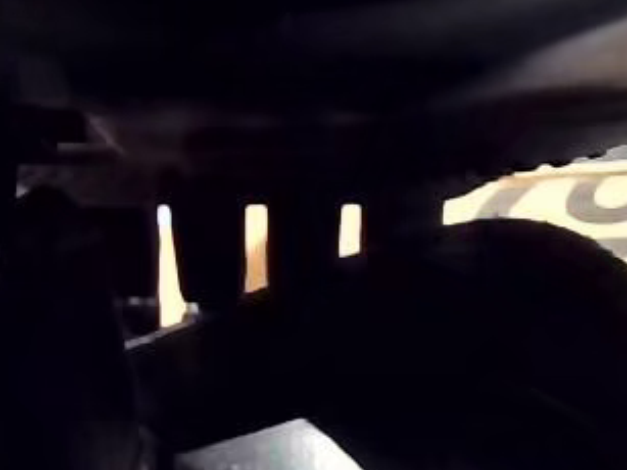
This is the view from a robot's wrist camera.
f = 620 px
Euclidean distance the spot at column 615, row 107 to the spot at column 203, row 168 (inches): 1.6
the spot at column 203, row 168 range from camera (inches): 2.7
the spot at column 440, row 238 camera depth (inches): 3.7
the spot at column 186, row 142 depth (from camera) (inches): 2.4
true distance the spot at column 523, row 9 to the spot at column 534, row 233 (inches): 1.8
